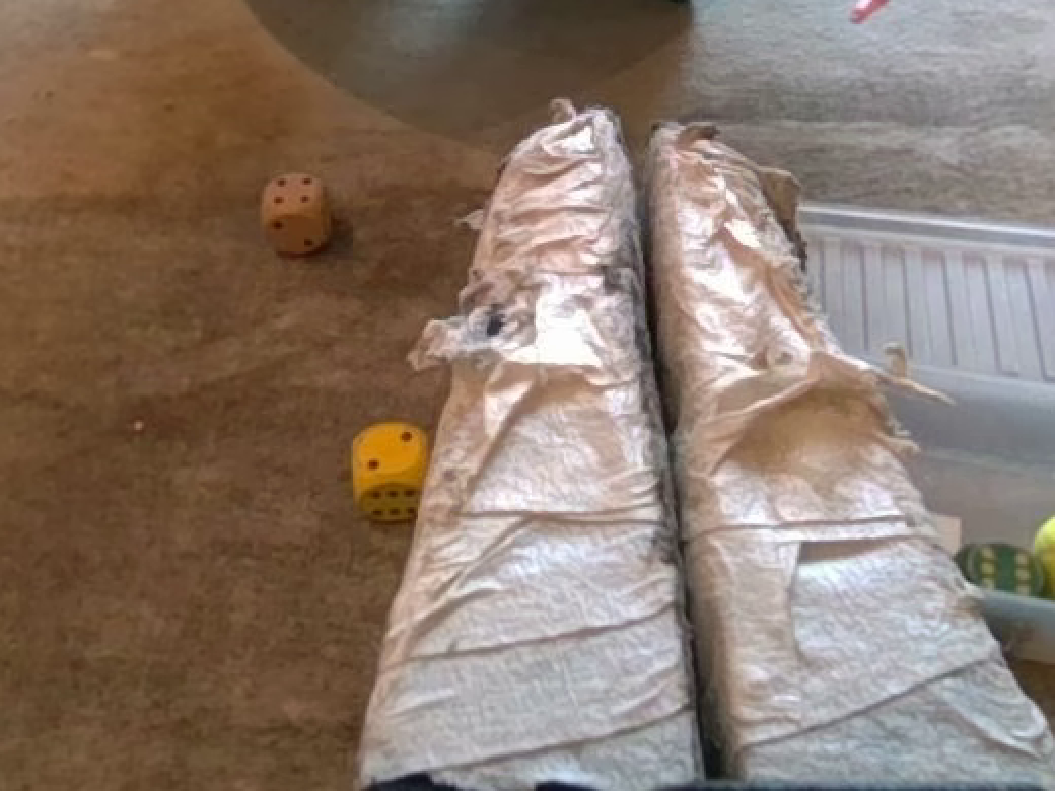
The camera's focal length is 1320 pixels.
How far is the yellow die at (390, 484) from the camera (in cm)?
87.1
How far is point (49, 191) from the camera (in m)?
1.136
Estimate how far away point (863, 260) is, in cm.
106.0
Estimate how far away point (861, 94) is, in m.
1.231
